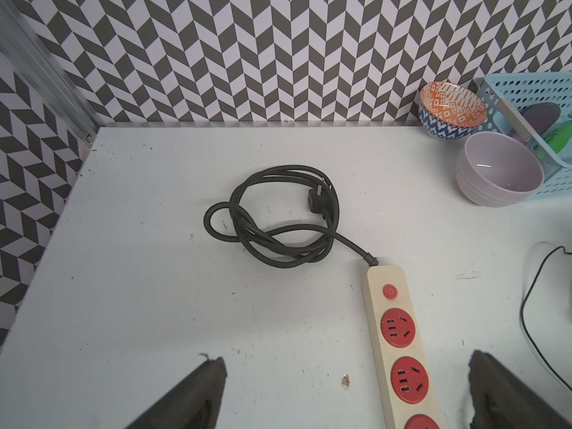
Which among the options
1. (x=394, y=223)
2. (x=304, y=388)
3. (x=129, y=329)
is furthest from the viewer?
(x=394, y=223)

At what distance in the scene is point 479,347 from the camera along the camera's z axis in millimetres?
241

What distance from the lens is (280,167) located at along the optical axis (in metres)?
0.381

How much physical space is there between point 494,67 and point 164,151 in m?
0.599

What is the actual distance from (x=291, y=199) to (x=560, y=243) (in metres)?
0.414

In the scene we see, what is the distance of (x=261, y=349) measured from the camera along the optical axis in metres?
0.260

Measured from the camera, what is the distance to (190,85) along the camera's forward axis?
1.459 feet

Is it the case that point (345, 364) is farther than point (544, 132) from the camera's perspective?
No

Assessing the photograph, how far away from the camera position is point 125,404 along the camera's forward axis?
9.70 inches

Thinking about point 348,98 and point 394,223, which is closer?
point 394,223

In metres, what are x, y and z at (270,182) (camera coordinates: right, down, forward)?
(-0.020, -0.045, 0.382)

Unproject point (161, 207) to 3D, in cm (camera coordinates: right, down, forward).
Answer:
(-17.0, -0.7, 36.9)

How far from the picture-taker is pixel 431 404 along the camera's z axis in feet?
0.653

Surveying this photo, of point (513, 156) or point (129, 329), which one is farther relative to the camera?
point (513, 156)

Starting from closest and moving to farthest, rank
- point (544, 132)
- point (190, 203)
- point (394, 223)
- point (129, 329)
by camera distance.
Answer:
point (129, 329)
point (394, 223)
point (190, 203)
point (544, 132)

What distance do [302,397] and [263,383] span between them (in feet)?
0.135

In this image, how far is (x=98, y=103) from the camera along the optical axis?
18.24 inches

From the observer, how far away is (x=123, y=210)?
37.0 centimetres

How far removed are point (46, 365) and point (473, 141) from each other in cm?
59.4

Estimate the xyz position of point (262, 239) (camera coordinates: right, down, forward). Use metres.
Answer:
(-0.026, 0.031, 0.312)

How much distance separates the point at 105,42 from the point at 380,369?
1.781 feet

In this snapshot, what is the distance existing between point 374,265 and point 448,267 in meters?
0.107

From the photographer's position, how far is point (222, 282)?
30.3cm
